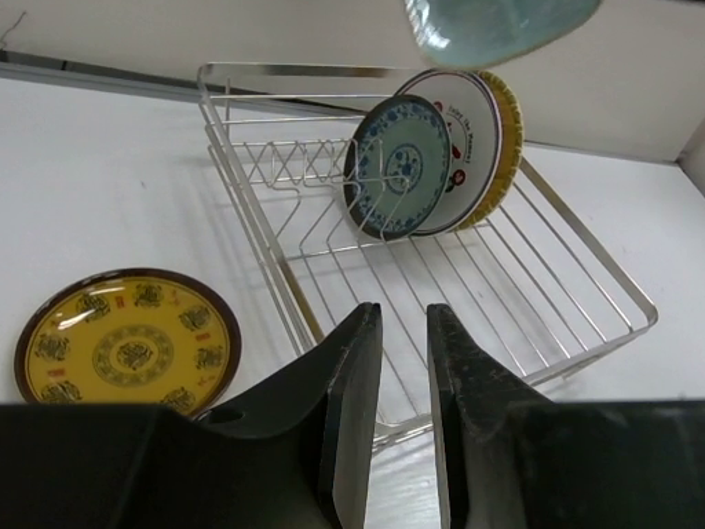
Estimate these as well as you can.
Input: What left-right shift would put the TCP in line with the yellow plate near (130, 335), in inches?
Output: Left 8.8in.
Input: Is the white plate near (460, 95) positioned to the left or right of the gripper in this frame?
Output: Right.
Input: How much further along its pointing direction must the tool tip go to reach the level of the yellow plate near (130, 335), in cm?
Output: About 13.4cm.
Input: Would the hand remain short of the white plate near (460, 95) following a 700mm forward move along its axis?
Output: No.
